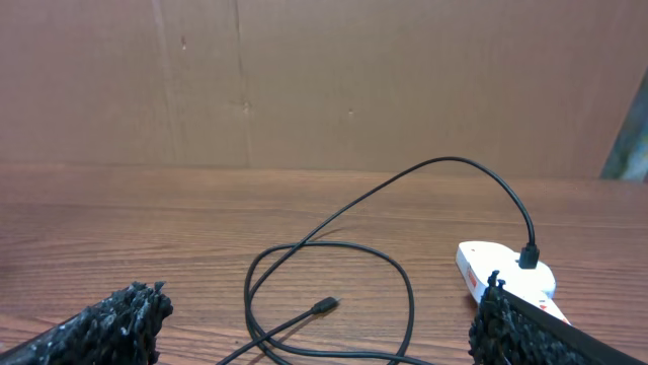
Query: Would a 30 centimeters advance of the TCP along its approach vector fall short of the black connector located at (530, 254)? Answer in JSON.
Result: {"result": false}
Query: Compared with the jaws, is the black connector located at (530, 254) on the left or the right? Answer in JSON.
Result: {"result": "right"}
